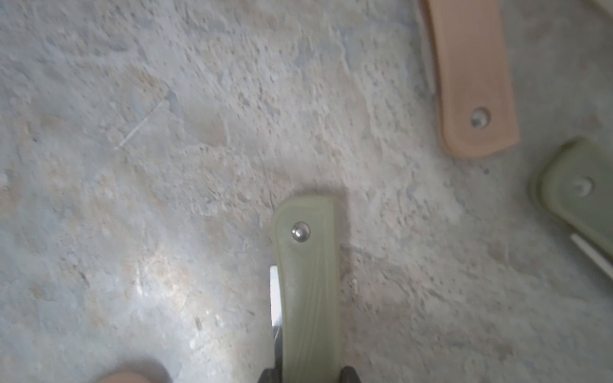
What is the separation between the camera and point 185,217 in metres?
0.10

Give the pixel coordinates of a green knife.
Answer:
(308, 304)

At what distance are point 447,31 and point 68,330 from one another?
162 mm

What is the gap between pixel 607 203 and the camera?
0.280ft

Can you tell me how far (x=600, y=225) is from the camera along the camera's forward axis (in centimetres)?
8.6

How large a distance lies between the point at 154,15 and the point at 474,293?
0.14 meters

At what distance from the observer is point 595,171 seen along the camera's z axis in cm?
8.5

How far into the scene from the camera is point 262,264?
97 mm

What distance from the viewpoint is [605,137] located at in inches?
3.68

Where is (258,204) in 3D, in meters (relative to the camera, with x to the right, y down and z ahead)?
(-0.017, 0.005, 0.096)

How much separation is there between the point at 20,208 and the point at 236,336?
0.09 m

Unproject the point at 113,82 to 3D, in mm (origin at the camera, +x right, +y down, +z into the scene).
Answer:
(-67, -34, 98)

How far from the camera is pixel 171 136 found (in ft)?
0.32

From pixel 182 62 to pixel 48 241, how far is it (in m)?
0.08

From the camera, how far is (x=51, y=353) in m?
0.10

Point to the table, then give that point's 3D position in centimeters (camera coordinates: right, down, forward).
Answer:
(99, 136), at (-7.3, -1.7, 9.8)
